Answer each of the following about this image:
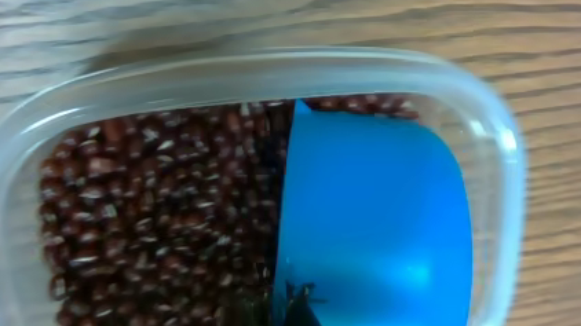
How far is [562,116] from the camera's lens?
0.229 meters

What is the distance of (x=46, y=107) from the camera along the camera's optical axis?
99mm

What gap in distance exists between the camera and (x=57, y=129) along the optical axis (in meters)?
0.100

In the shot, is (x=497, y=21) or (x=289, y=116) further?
(x=497, y=21)

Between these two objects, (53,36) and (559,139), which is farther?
(559,139)

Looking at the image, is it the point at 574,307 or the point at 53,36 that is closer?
the point at 53,36

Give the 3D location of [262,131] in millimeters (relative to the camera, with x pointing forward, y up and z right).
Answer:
(151, 11, -10)

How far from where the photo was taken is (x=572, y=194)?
24.6 centimetres

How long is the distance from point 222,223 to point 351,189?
0.233 ft

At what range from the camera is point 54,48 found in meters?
0.158

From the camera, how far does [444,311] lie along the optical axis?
101mm

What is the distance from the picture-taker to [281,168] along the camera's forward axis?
0.519 feet

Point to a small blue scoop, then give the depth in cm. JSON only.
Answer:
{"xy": [382, 241], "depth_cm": 9.7}

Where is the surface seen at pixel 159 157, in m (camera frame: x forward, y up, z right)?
(0.142, 0.002, -0.042)

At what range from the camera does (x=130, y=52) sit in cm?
16.5

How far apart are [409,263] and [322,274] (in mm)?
19

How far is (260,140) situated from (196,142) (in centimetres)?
2.2

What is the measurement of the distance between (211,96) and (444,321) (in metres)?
0.075
